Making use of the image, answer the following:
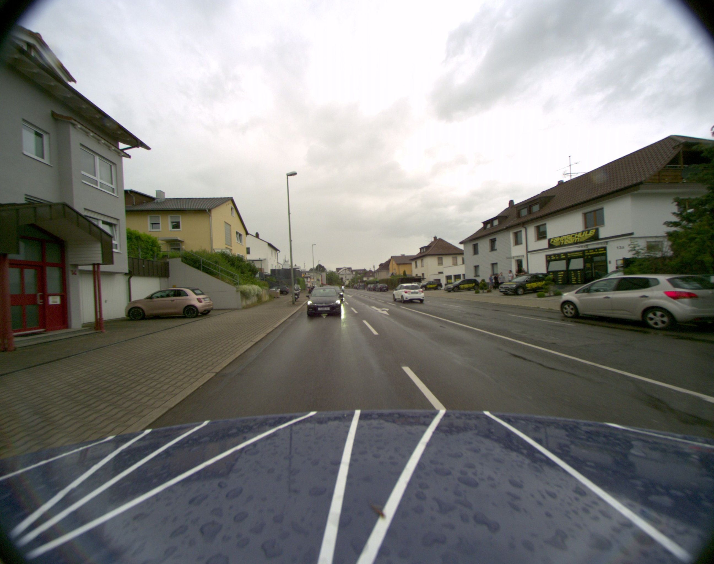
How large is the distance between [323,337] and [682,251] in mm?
13759

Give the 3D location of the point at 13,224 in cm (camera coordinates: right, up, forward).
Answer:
(-841, 146, 612)

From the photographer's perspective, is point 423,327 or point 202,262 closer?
point 423,327

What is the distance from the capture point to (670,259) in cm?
990

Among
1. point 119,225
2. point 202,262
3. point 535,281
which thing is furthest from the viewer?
point 535,281

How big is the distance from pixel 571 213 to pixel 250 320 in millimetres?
24170

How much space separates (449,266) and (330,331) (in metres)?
35.1

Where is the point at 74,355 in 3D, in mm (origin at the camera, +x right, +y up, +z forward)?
(-7159, -1778, 6323)

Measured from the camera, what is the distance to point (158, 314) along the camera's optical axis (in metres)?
11.9

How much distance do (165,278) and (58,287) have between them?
9.09 meters

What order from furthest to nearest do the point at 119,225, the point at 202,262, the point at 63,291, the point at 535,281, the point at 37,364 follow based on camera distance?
the point at 535,281, the point at 202,262, the point at 119,225, the point at 63,291, the point at 37,364

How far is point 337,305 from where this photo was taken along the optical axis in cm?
1274

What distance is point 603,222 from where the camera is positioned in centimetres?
1774

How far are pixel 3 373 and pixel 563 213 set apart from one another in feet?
94.9

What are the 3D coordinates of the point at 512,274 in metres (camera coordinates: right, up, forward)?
(14.84, 0.95, 24.13)

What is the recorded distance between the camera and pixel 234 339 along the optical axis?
7.62m

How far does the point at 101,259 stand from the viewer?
847 cm

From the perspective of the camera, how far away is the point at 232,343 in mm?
7117

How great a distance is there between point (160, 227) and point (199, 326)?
22.1 metres

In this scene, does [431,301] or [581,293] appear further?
[431,301]

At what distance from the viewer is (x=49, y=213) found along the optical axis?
695cm

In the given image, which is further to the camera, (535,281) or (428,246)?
(428,246)

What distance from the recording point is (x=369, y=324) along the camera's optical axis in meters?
9.97
